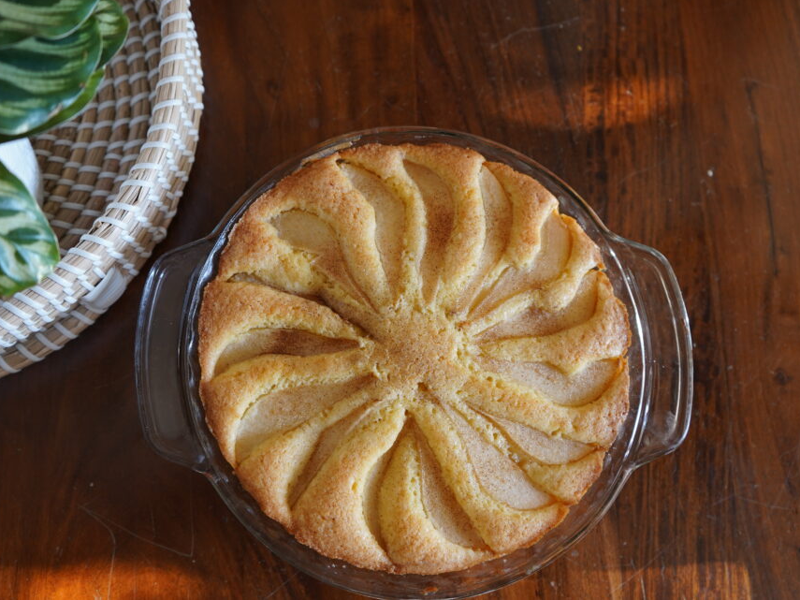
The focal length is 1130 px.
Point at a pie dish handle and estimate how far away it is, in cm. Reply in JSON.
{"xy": [167, 356], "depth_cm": 61.5}
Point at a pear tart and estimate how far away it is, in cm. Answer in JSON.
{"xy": [414, 356], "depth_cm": 57.3}
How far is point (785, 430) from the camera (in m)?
0.62
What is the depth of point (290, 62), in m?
0.67
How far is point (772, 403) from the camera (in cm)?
62.6
